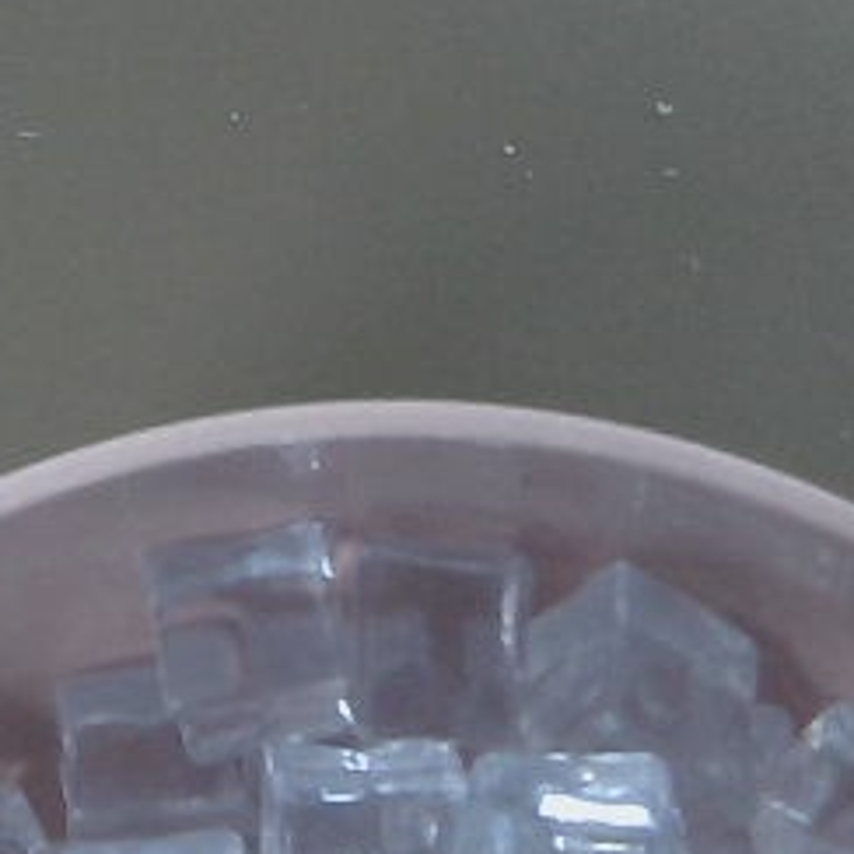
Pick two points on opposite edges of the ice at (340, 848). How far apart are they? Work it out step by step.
Real size: about 2.2 cm
Opposite edges: (260, 848), (449, 848)
Size in the image = 449 - 260 = 189 px
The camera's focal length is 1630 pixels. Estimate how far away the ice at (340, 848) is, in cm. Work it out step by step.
Depth = focal length * real size / size in the image = 1630 * 2.2 / 189 = 19.0 cm
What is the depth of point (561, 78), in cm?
26.0
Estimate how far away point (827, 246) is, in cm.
25.7
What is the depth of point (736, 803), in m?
0.185
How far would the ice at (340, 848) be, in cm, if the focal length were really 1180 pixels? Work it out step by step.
Depth = focal length * real size / size in the image = 1180 * 2.2 / 189 = 13.7 cm
